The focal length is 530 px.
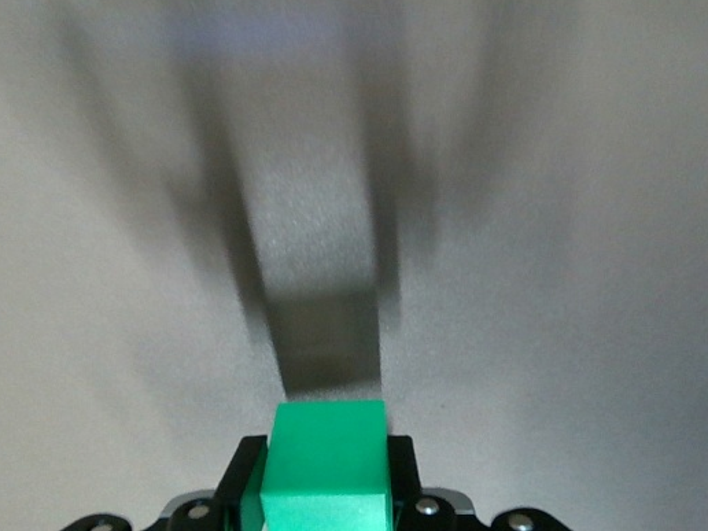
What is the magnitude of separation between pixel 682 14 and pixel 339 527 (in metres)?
0.16

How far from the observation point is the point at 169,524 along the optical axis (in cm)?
11.2

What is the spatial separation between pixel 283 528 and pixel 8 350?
0.11 meters

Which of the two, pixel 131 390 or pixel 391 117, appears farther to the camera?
pixel 131 390

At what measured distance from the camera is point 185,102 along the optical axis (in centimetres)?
13.7

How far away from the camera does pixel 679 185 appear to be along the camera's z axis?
159 mm

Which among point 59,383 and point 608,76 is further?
point 59,383

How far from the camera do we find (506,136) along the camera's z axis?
0.482 feet

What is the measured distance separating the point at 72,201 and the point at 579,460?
22.3 cm

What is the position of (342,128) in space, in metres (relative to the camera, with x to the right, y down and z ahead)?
(-0.003, -0.037, 0.143)

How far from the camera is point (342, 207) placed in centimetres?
15.6

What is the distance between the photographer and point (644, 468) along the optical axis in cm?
23.9

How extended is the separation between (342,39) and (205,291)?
87 mm

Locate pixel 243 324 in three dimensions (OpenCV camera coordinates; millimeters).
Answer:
(-37, 20, 178)

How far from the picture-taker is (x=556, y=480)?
0.24 meters

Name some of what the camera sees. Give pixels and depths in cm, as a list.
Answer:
- green cube [327,483]: 14.2 cm

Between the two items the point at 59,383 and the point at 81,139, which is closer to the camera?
the point at 81,139

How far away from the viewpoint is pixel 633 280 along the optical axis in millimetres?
178
